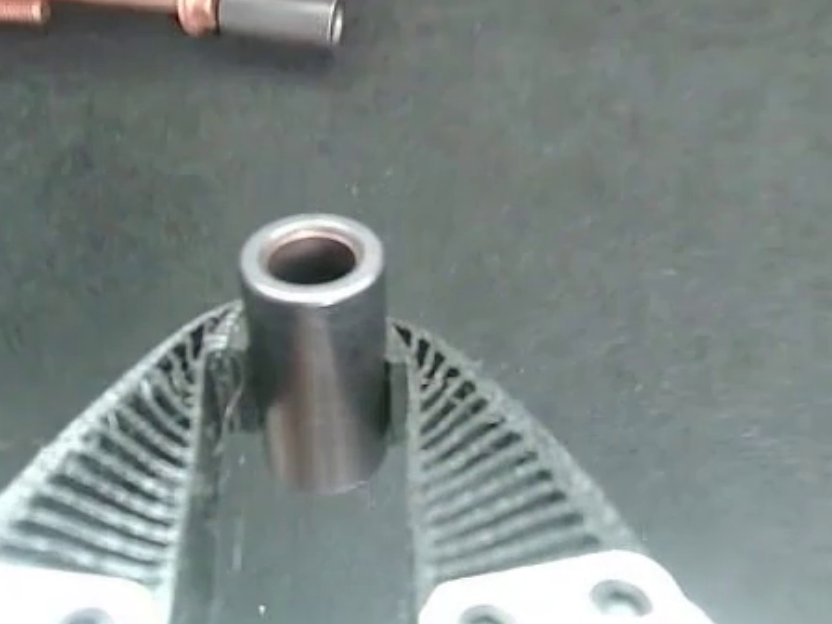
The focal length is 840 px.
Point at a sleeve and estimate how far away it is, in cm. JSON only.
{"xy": [312, 335], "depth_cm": 10.9}
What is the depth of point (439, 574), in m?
0.083
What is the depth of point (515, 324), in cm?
23.3
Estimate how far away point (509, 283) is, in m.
0.236
